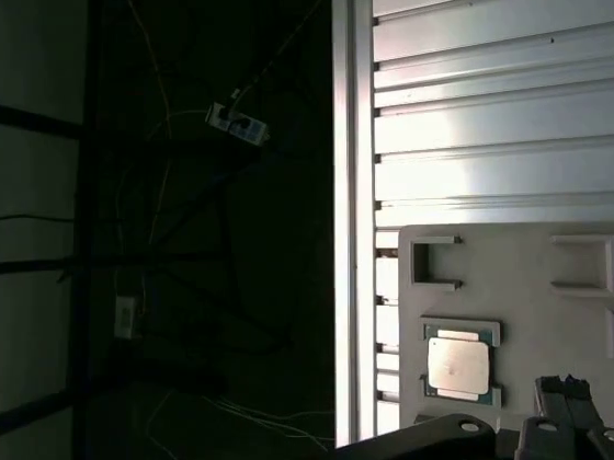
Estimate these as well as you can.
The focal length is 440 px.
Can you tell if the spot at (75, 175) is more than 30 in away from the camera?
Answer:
Yes
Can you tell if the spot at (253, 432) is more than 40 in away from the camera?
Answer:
Yes
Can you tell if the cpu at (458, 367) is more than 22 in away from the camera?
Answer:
No
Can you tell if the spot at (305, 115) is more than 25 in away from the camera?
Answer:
Yes
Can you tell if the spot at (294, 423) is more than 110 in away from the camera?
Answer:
No
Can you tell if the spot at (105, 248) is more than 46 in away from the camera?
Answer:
Yes
